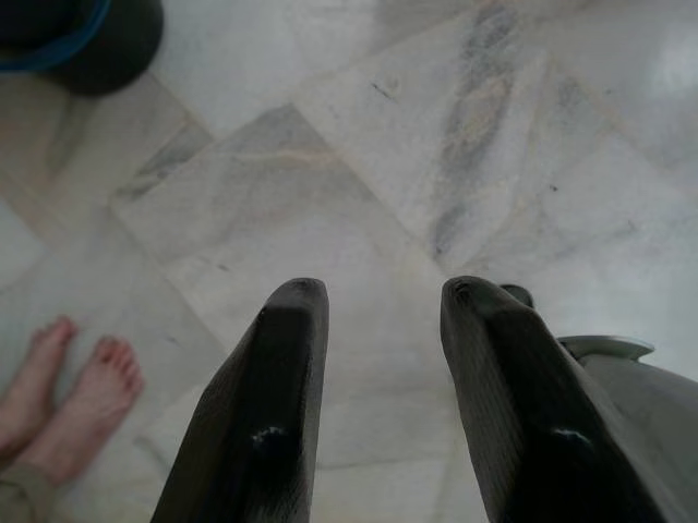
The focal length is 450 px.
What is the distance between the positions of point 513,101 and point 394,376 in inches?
16.95

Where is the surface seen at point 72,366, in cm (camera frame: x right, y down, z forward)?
(-44.1, 16.5, 69.4)

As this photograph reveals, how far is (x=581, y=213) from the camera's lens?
619 mm

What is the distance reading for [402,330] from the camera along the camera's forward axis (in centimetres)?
63.9

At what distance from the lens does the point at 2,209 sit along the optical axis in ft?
2.465

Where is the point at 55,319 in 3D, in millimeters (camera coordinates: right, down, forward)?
(-475, 92, 703)

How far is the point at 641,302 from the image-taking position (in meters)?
0.608

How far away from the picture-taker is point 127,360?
2.221 ft

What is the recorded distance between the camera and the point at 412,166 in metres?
0.646

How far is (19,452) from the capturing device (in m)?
0.629

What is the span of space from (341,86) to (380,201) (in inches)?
7.17

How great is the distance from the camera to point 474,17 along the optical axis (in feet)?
2.113

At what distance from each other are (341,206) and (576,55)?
15.67 inches

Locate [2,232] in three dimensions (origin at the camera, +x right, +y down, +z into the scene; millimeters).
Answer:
(-587, -49, 740)

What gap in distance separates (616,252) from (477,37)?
1.200ft

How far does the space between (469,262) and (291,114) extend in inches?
13.45

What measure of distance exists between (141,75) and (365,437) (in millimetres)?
664

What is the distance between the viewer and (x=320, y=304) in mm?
86
